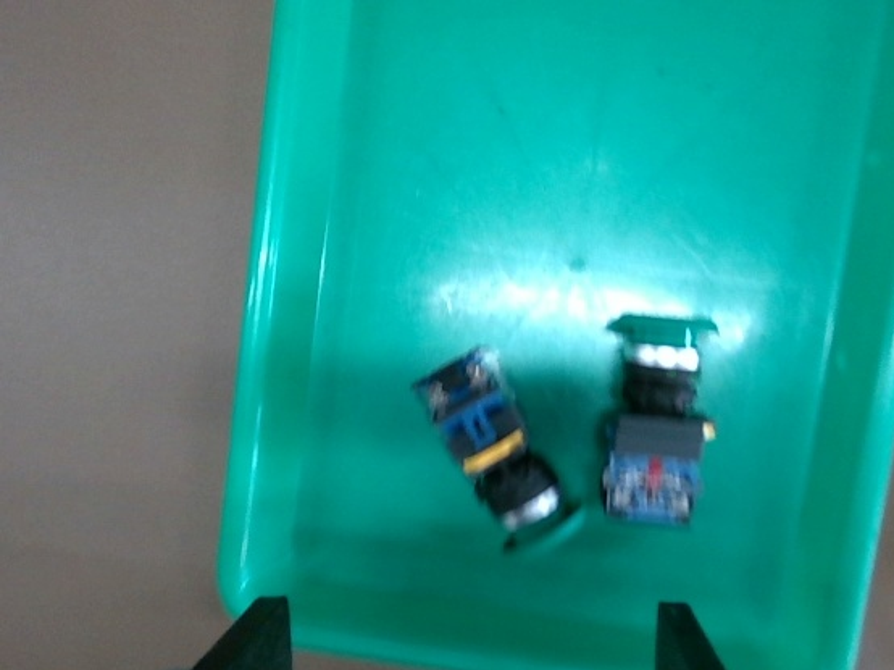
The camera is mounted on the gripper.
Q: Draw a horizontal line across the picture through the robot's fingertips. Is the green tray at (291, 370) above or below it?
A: Above.
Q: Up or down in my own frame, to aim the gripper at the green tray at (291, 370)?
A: up
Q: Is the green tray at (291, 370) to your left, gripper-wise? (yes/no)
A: Yes.
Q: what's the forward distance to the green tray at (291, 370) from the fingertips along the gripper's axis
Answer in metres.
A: 0.101
